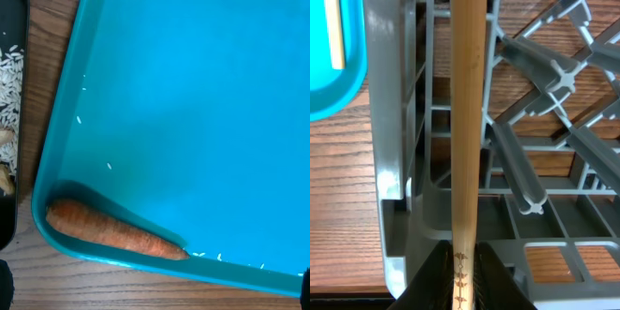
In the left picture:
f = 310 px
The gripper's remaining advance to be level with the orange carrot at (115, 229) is 124 mm.
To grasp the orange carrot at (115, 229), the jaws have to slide left.
